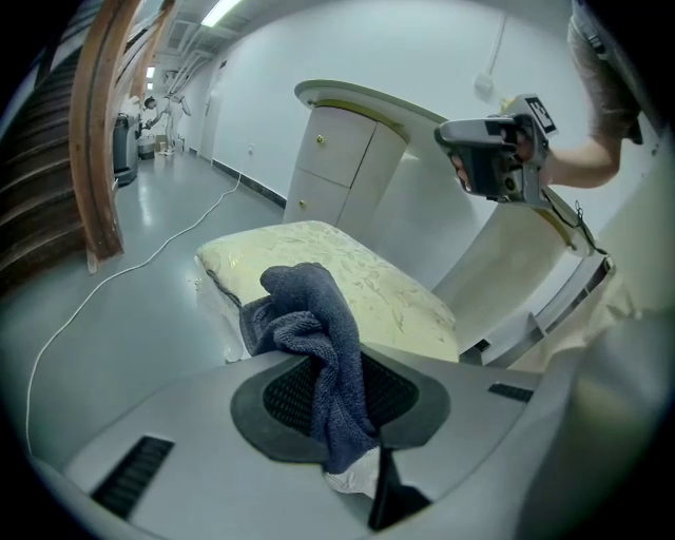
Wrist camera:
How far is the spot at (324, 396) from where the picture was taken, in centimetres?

8.3 centimetres.

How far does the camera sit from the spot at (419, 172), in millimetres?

753 millimetres.

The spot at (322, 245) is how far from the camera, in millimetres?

239 millimetres.

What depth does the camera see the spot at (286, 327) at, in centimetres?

9.2 centimetres.

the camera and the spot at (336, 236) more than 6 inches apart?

Yes.

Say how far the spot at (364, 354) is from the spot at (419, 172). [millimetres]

986 millimetres.

